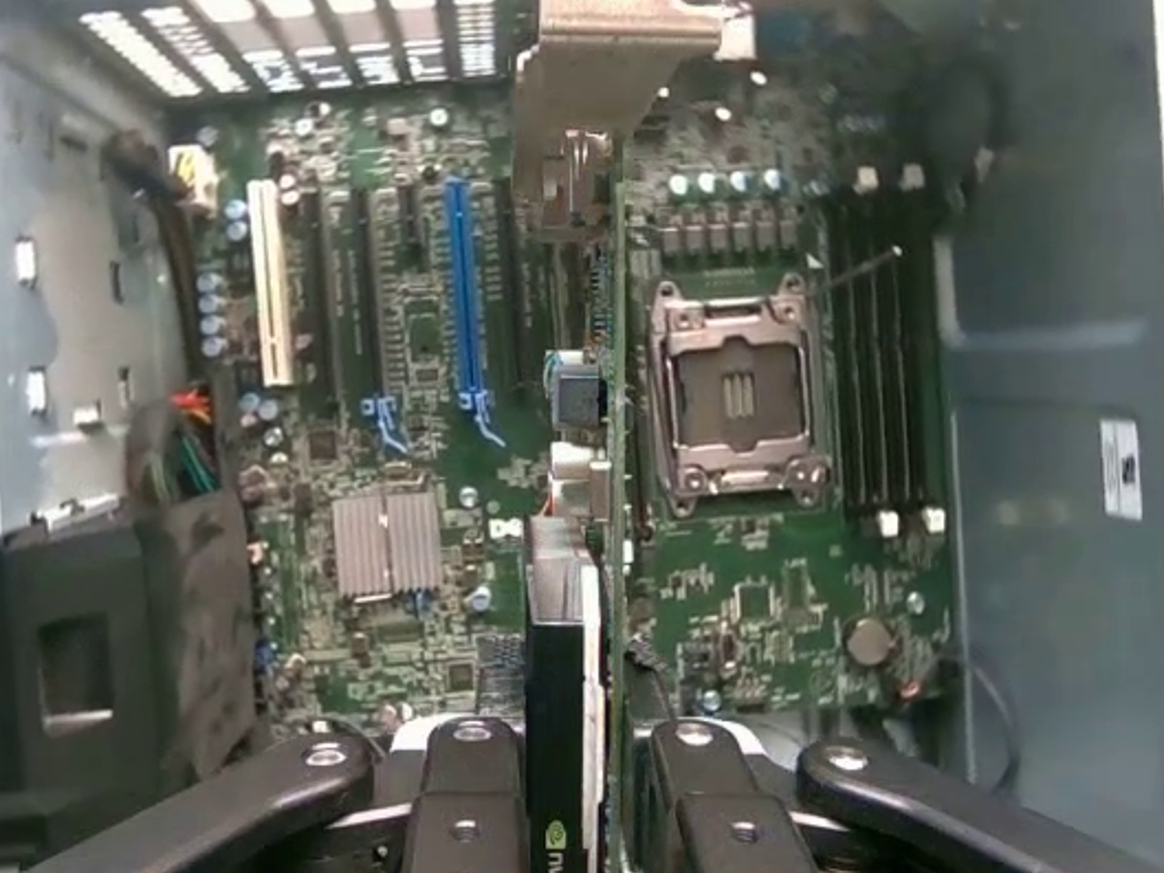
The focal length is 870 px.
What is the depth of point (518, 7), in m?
0.30
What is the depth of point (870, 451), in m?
0.38
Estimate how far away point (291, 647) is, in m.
0.38
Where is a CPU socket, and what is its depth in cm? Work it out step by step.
Pixel: (736, 363)
Edge pixels: (734, 300), (744, 491)
Apparent size = sqrt((744 - 734)^2 + (491 - 300)^2) = 191 px
Physical size: about 8.3 cm
Distance from the camera = focal length * physical size / apparent size = 870 * 8.3 / 191 = 37.8 cm
